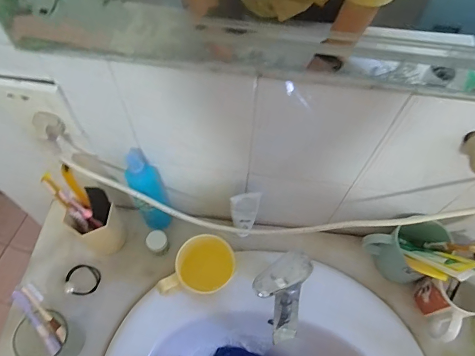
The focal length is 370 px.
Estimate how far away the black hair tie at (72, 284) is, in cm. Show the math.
Opposite edges: (64, 279), (101, 279)
Actual size ≈ 6.3 cm
Size in pixels = 101 − 64 = 37 px
Distance = focal length × actual size / size in pixels = 370 × 6.3 / 37 = 63.0 cm
